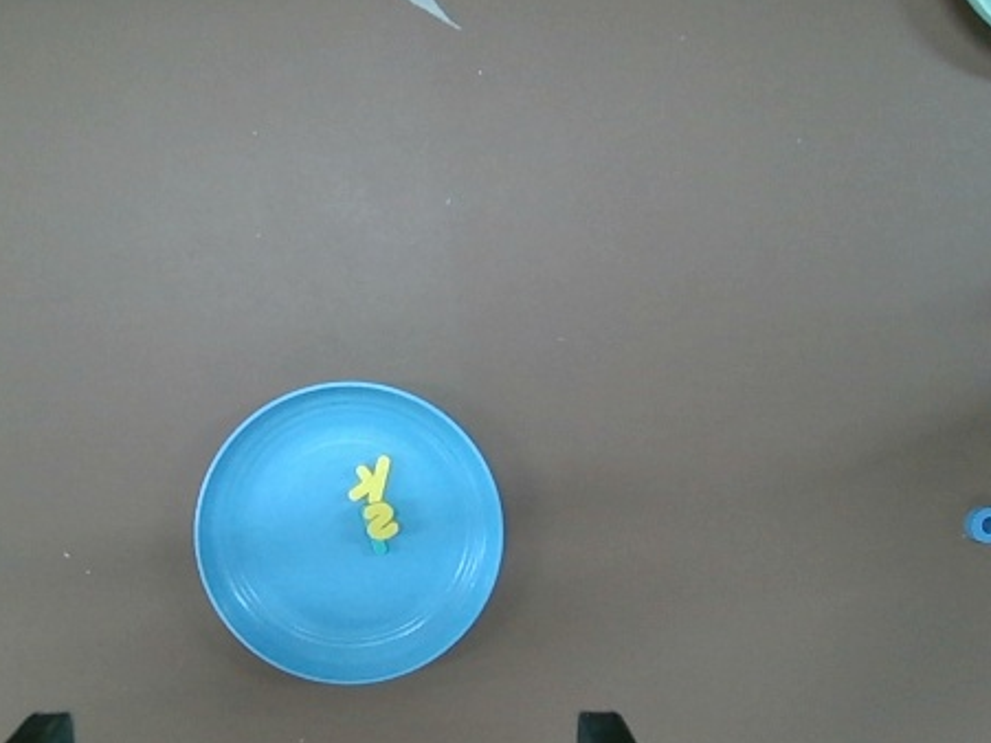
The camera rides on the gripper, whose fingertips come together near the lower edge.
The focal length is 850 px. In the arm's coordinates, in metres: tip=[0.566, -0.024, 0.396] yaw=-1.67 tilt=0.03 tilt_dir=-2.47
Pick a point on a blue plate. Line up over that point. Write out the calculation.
Blue plate: pixel (277, 577)
Spot straight below the gripper: (355, 438)
Offset right in the image ≈ -0.053 m
Offset up in the image ≈ -0.090 m
Image right, in the arm's axes = (cos(yaw), sin(yaw)) = (cos(-1.67), sin(-1.67)) = (-0.099, -0.995)
Image up, in the arm's axes = (-sin(yaw), cos(yaw)) = (0.995, -0.099)
Move = offset right × image right + offset up × image up = -0.053 × (-0.099, -0.995) + (-0.090) × (0.995, -0.099) = (-0.084, 0.062) m
New position = tip + move = (0.566, -0.024) + (-0.084, 0.062) = (0.482, 0.038) m
Length of the move = √((-0.084)² + 0.062²) = 0.104 m
Lined up before the move (within 0.02 m)? 0.104 ≥ 0.02, so no
